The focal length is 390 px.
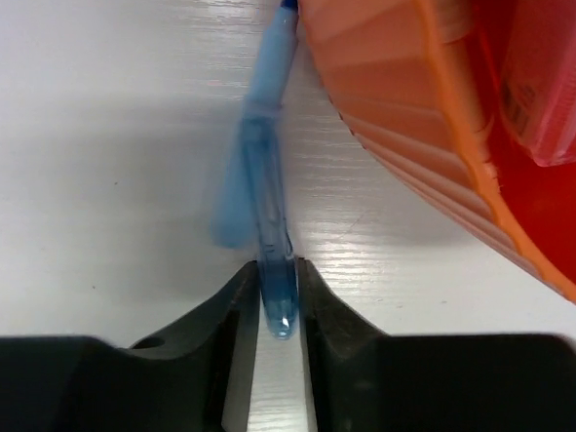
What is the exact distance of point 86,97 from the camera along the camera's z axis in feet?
0.404

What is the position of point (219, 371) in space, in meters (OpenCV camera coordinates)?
(-0.011, 0.026, 0.064)

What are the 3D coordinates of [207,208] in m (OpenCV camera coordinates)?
(-0.029, -0.003, 0.140)

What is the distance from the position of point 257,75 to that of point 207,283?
7.9 centimetres

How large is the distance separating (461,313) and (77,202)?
16.4cm

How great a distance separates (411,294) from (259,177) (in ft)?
0.278

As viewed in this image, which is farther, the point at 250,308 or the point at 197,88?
the point at 197,88

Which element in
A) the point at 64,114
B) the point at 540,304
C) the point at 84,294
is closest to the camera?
the point at 64,114

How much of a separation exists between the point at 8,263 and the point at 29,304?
0.058 ft

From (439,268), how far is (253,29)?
0.118 m

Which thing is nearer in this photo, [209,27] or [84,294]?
[209,27]

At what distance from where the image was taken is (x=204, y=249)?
14.6 centimetres

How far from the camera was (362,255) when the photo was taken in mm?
155

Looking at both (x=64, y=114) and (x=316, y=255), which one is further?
(x=316, y=255)

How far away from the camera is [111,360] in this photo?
0.034 m

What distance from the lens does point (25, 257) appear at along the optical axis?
138mm

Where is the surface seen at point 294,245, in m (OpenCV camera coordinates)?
(0.003, 0.011, 0.150)

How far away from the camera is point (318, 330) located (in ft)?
0.269

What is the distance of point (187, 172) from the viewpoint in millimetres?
135

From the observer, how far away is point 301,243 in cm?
15.0

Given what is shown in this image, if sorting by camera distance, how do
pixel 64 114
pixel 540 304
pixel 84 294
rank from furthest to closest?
pixel 540 304
pixel 84 294
pixel 64 114

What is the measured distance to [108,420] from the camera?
0.034 m

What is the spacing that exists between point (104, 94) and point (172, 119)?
0.022 m
